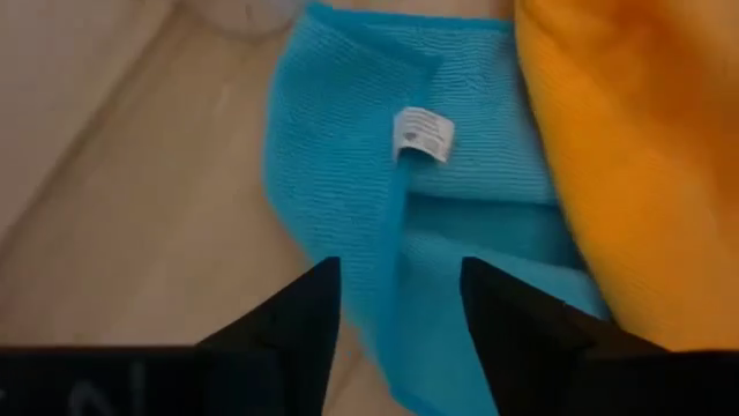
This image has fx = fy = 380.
camera-to-small blue towel at column 381, row 184 distance ... 13.5 cm.
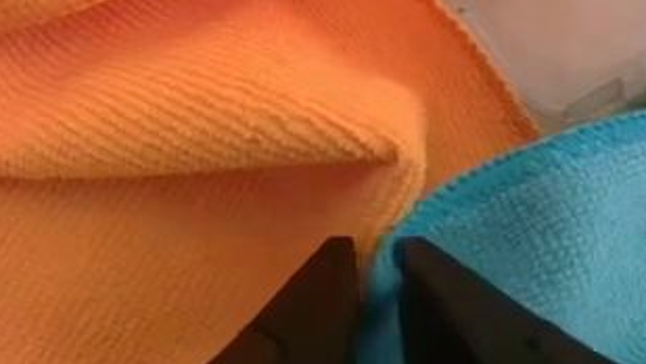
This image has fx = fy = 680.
camera-to-pixel column 540, row 153 distance ... 12.0 cm.
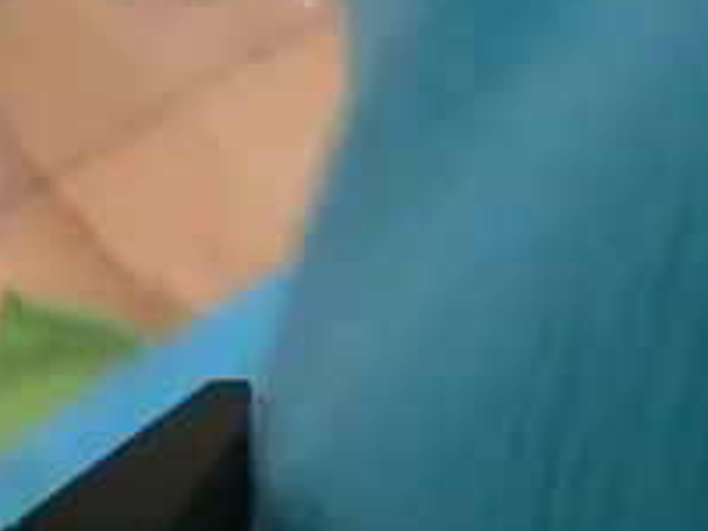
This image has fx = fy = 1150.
camera-to-pixel column 667, row 253 distance ... 7.4 cm.
